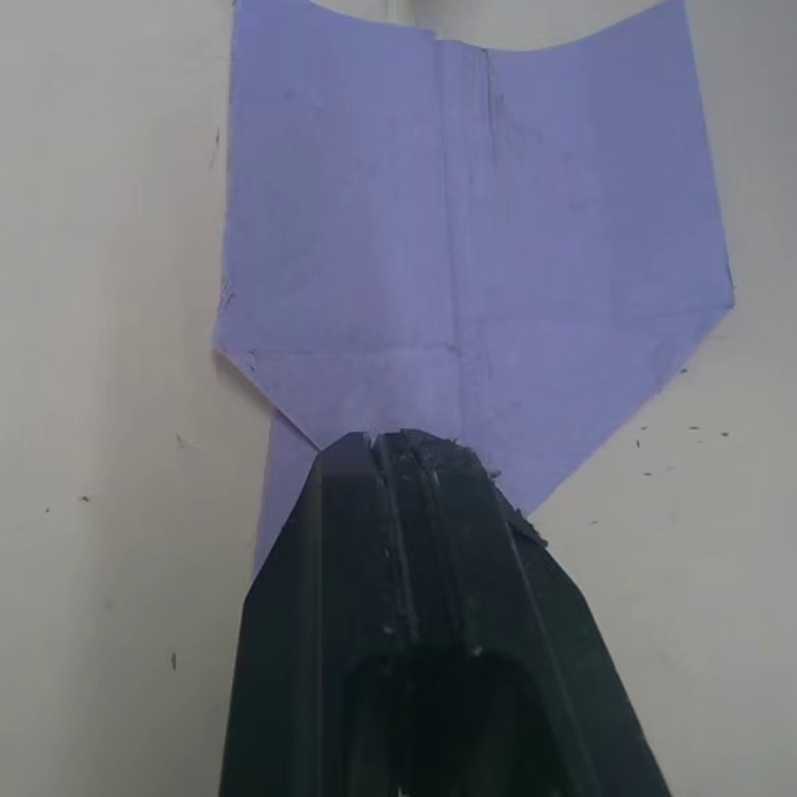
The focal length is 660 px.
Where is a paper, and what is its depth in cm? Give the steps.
Pixel: (477, 249)
Edge pixels: (225, 282), (716, 202)
Size in the image = √((716 − 225)² + (282 − 202)²) = 497 px
True size ≈ 9.2 cm
Depth = focal length × true size ÷ size in the image = 660 × 9.2 ÷ 497 = 12.2 cm
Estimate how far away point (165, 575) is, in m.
0.102
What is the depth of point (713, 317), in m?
0.117
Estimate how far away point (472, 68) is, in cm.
12.3
